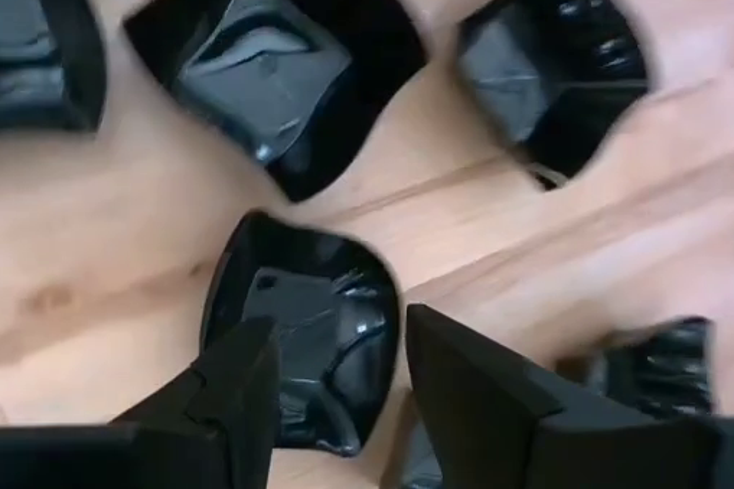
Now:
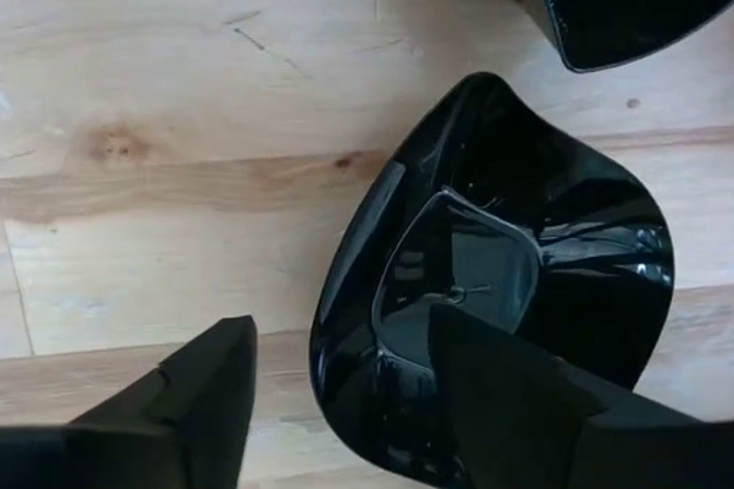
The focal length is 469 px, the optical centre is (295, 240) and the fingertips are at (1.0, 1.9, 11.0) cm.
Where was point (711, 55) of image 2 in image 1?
[394, 146]
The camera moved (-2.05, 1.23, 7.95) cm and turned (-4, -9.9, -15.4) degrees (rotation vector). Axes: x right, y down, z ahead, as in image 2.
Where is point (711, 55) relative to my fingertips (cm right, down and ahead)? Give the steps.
Same point in image 1: (394, 146)
Lens distortion: small
With the camera's turn undone = (394, 146) rotated by (4, 9.9, 15.4) degrees = (512, 149)
Shift in x = 512 - 711 = -199 px
Pixels from centre = 512 - 295 = 217 px
Depth = (focal length * move right - pixels from centre * move ahead) / shift = (469 * (-2.05) - 217 * 7.95) / (-199) = (-961.45 - 1725.15) / (-199) = -2686.6 / (-199) = 13.5 cm
Right of the camera: about 12.2 cm
Down from the camera: about -5.4 cm
Offset = (right, down, depth) - fingertips = (12.2, -5.4, 13.5) - (1.0, 1.9, 11.0) = (11.2, -7.3, 2.5) cm
Between the fingers? no
